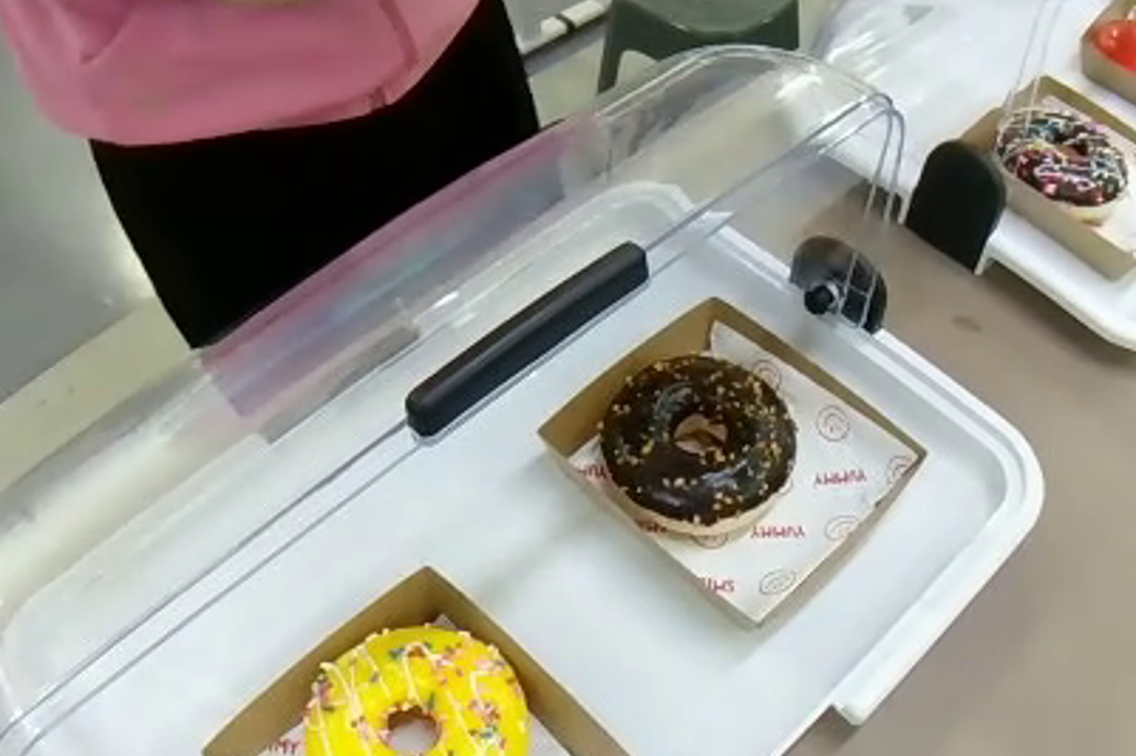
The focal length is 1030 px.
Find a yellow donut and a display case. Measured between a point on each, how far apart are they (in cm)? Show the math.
Yellow donut: pixel (440, 672), depth ≈ 41.8 cm
Display case: pixel (140, 593), depth ≈ 28.0 cm
Offset in the image plane ≈ 8.6 cm
Depth offset = 41.8 − 28.0 = 13.8 cm
Total distance = √(offset in the image plane² + depth offset²) = √(8.6² + 13.8²) = 16.3 cm
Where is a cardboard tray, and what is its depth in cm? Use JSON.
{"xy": [423, 598], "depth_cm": 45.4}
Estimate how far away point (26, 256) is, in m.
1.909
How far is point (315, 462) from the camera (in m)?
0.292
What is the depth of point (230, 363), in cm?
32.1
